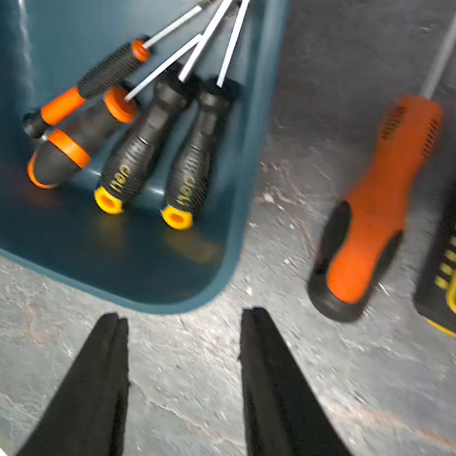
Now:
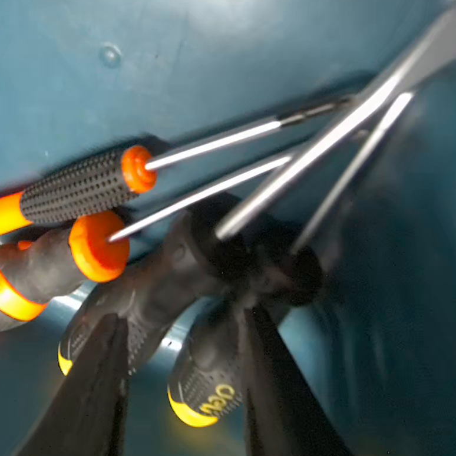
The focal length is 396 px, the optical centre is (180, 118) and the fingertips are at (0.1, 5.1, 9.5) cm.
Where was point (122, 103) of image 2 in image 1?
[129, 18]
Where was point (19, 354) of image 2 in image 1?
[68, 202]
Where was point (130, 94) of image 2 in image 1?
[134, 14]
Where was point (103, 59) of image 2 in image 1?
out of view
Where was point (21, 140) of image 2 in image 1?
[77, 53]
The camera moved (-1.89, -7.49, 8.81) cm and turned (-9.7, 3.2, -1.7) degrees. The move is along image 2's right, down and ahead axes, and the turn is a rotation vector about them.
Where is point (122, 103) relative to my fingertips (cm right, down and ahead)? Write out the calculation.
In image 1: (129, 18)
Lens distortion: small, but non-square pixels can throw off triangulation
Depth ~ 9.7 cm
Right of the camera = (x - centre x) * depth / focal length = (122 - 180) * 9.7 / 396 = -1.4 cm
Down from the camera = (y - centre y) * depth / focal length = (103 - 118) * 9.7 / 396 = -0.4 cm
Offset = (right, down, depth) - fingertips = (-1.4, -0.4, 9.7) - (0.1, 5.1, 9.5) = (-1.5, -5.5, 0.2) cm
Between the fingers? no
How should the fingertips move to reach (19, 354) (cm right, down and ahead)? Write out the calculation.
In image 1: (68, 202)
Lens distortion: small
Corrected for the turn = (68, 202) rotated by (9.7, -3.2, 1.7) degrees = (45, 131)
Parallax in y = 131 - 354 = -223 px
Pixels from centre = 131 - 118 = 13 px
Depth = (focal length * move down - pixels from centre * move ahead) / parallax = (396 * (-7.49) - 13 * 8.81) / (-223) = (-2966.04 - 114.53) / (-223) = -3080.57 / (-223) = 13.8 cm
Right of the camera ~ -5.6 cm
Down from the camera ~ 7.7 cm
Offset = (right, down, depth) - fingertips = (-5.6, 7.7, 13.8) - (0.1, 5.1, 9.5) = (-5.7, 2.6, 4.3) cm
Between the fingers? no
